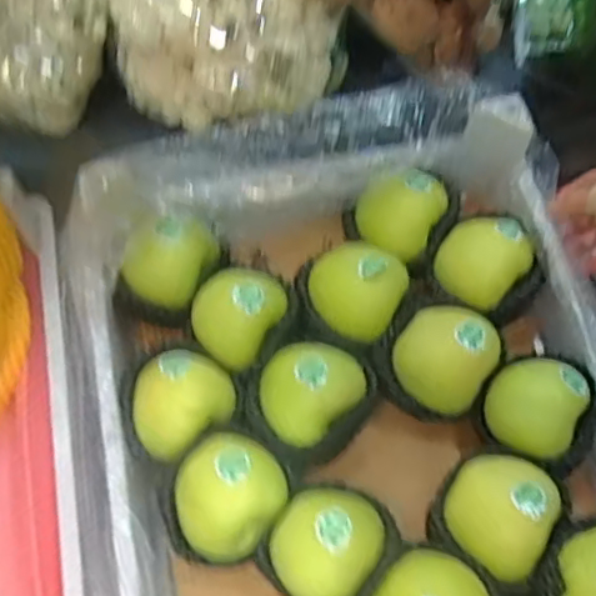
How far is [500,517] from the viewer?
1.669 feet

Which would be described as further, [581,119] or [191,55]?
[581,119]

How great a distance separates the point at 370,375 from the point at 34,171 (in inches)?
13.51

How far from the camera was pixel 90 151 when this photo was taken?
0.639 m

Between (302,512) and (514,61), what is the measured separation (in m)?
0.457

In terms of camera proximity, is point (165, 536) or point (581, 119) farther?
point (581, 119)

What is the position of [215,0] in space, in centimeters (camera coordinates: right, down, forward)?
(-6.1, -22.0, 56.0)

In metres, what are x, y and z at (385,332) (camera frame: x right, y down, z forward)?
(0.068, 0.028, 0.574)

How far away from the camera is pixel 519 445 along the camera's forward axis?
1.788 feet

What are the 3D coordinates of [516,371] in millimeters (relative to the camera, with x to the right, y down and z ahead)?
(168, 57, 562)

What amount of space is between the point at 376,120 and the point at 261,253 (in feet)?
0.515

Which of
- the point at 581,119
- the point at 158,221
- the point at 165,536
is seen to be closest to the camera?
the point at 165,536

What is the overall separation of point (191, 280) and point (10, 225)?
14.5cm

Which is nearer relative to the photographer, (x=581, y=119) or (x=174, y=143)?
(x=174, y=143)

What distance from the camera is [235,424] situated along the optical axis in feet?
1.834

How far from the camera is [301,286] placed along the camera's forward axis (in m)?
0.605

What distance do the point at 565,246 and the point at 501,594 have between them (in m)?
0.280

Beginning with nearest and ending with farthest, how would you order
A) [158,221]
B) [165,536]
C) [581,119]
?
[165,536], [158,221], [581,119]

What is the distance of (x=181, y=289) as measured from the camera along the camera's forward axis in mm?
610

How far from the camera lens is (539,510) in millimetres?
497

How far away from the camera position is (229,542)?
0.510 meters

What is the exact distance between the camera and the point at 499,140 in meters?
0.618

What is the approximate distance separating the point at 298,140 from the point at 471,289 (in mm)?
186
